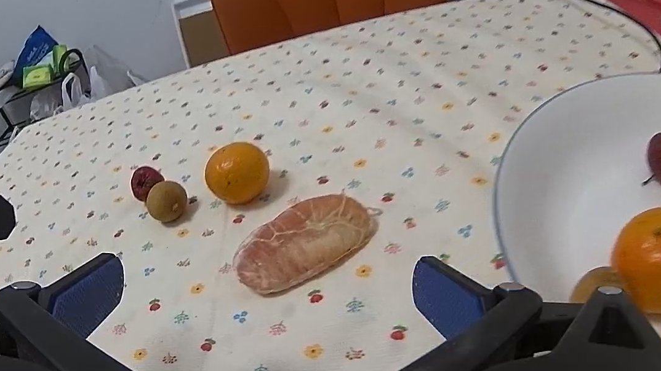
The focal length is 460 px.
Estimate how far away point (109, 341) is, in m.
0.224
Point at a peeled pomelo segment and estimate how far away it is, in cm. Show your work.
Position in the image: (306, 242)
Edge pixels: (240, 281), (362, 205)
Size in pixels = √((362 − 240)² + (281 − 205)²) = 144 px
Actual size ≈ 7.4 cm
Depth = focal length × actual size / size in pixels = 460 × 7.4 / 144 = 23.6 cm
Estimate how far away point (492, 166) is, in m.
0.243
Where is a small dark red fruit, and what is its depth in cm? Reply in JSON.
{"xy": [144, 181], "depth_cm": 31.5}
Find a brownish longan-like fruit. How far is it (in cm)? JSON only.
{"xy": [165, 201], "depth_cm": 28.8}
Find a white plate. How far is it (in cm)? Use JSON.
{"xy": [561, 137], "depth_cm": 20.2}
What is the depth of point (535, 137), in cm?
20.0
